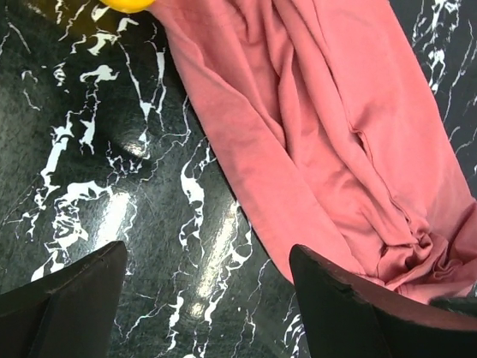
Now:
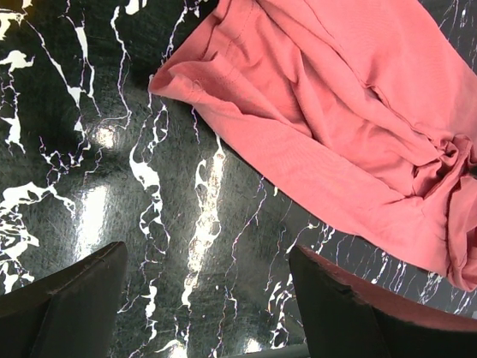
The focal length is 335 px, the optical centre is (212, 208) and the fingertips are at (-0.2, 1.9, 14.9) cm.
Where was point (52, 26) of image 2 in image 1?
[138, 49]
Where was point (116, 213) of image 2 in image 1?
[161, 221]
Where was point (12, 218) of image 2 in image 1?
[70, 211]
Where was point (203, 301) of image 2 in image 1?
[224, 320]
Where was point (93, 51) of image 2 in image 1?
[168, 74]
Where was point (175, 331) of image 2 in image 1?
[193, 346]
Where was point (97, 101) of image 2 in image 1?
[163, 117]
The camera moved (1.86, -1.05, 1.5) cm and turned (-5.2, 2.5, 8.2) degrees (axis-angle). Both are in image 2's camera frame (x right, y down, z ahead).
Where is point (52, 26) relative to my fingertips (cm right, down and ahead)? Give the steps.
Match in image 1: (138, 49)
Lens distortion: small
With the camera's turn undone = (138, 49) rotated by (5.2, -2.5, -8.2) degrees = (93, 22)
Parallax in x = 93 - 52 = 41 px
Pixels from centre = 93 - 212 = -119 px
Depth = (focal length * move right - pixels from centre * move ahead) / parallax = (335 * 1.86 - (-119) * 1.5) / 41 = (623.1 - (-178.5)) / 41 = 801.6 / 41 = 19.6 cm
Right of the camera ≈ -9.5 cm
Down from the camera ≈ -10.8 cm
From the fingertips = (right, down, depth) - fingertips = (-9.5, -10.8, 19.6) - (-0.2, 1.9, 14.9) = (-9.3, -12.7, 4.7) cm
Between the fingers? no
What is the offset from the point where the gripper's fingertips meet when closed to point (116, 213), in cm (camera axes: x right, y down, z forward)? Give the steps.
Match in image 1: (161, 221)
Lens distortion: small
With the camera's turn undone = (161, 221) rotated by (5.2, -2.5, -8.2) degrees = (146, 199)
Parallax in x = 146 - 116 = 30 px
Pixels from centre = 146 - 212 = -66 px
Depth = (focal length * move right - pixels from centre * move ahead) / parallax = (335 * 1.86 - (-66) * 1.5) / 30 = (623.1 - (-99)) / 30 = 722.1 / 30 = 24.1 cm
Right of the camera = (x - centre x) * depth / focal length = (116 - 212) * 24.1 / 335 = -6.9 cm
Down from the camera = (y - centre y) * depth / focal length = (213 - 208) * 24.1 / 335 = 0.4 cm
From the fingertips = (right, down, depth) - fingertips = (-6.9, 0.4, 24.1) - (-0.2, 1.9, 14.9) = (-6.7, -1.5, 9.2) cm
Between the fingers? no
